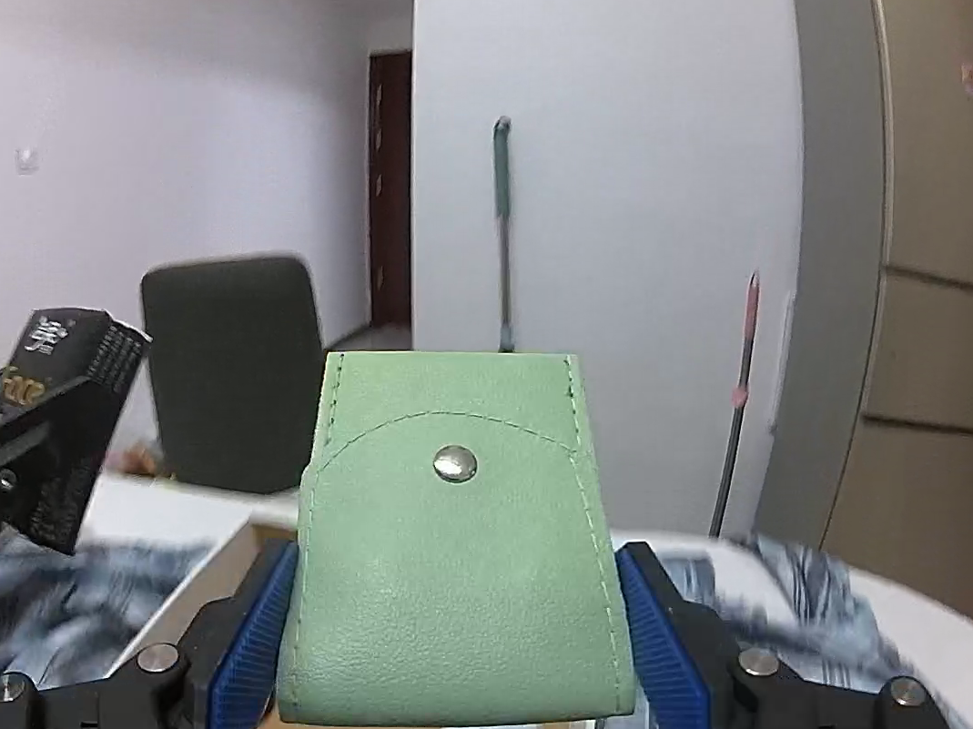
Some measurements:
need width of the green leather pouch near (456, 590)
roughly 6.7 cm
